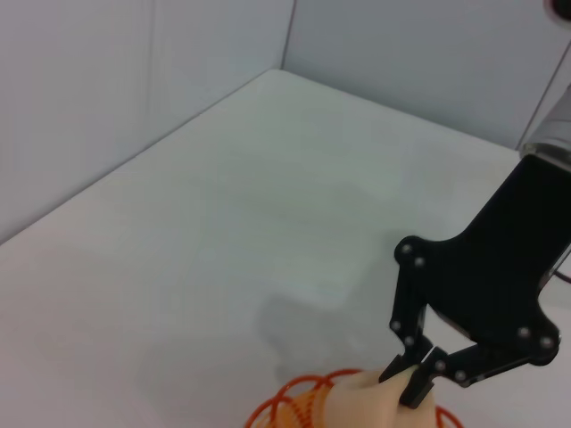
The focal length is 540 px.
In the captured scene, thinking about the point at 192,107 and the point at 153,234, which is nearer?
the point at 153,234

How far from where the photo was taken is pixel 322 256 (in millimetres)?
504

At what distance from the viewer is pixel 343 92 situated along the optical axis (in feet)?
2.781

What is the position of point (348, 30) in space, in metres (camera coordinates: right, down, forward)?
(0.103, -0.279, 0.820)

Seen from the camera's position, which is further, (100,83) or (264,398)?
(100,83)

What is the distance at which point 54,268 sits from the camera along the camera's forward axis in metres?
0.421

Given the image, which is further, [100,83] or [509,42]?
[509,42]

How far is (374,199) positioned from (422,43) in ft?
1.028

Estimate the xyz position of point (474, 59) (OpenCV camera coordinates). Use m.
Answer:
(0.276, -0.224, 0.779)

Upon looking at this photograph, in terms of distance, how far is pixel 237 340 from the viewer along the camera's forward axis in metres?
0.403

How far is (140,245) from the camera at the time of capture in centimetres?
46.2

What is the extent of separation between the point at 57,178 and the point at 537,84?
2.114ft

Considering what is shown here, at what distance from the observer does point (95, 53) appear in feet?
1.456

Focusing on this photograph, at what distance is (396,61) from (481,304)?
2.101 ft

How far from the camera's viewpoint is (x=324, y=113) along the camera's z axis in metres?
0.768

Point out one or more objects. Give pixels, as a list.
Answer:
- pastry (361, 404)

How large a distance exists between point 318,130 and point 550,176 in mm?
490

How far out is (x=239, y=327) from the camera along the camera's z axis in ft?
1.354
